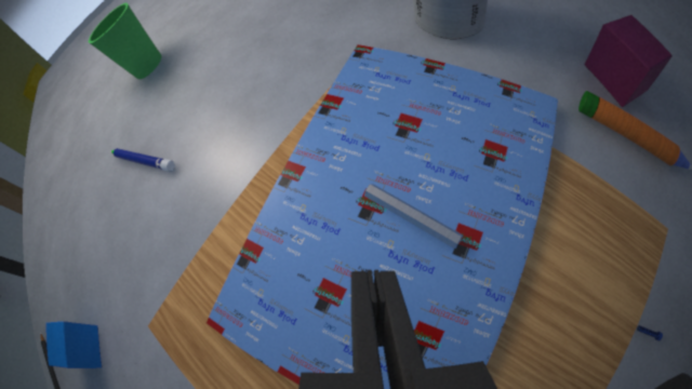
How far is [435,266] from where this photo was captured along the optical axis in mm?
171

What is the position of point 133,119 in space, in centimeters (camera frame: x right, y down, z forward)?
(-24.5, -8.7, 30.1)

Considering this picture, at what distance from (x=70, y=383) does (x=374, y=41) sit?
1.515 feet

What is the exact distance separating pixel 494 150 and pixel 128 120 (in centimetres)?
37.5

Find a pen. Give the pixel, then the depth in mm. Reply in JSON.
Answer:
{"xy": [144, 159], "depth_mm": 256}

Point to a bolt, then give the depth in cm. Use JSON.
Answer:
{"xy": [650, 333], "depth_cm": 12.3}

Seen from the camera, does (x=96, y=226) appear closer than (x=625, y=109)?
No

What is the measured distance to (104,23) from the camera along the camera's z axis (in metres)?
0.27

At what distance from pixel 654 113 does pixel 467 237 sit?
220 mm

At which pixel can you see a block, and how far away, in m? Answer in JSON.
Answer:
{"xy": [72, 345], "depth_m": 0.178}

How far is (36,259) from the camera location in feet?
0.89

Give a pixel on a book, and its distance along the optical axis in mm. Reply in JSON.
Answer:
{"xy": [426, 161], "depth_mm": 196}

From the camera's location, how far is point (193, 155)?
25.5 centimetres

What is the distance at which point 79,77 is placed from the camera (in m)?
0.41

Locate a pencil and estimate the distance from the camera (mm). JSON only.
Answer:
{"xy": [51, 369], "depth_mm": 204}

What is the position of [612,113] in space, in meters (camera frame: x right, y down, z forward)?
(0.196, -0.059, 0.170)

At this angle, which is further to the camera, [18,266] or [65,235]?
[18,266]

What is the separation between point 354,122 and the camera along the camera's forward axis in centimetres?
21.8

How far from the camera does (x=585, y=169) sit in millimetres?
178

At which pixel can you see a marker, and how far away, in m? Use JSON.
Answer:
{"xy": [633, 130], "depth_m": 0.163}

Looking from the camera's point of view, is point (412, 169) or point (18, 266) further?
point (18, 266)

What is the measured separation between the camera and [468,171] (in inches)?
7.37

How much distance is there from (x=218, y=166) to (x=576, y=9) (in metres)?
0.39
